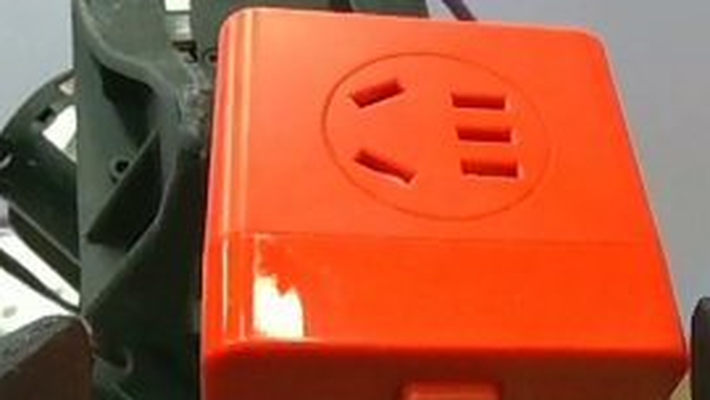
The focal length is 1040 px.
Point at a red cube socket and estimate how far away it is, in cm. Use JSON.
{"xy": [445, 346], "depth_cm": 12.1}
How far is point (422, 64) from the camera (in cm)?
14.8
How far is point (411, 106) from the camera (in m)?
0.14
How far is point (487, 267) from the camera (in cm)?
12.9
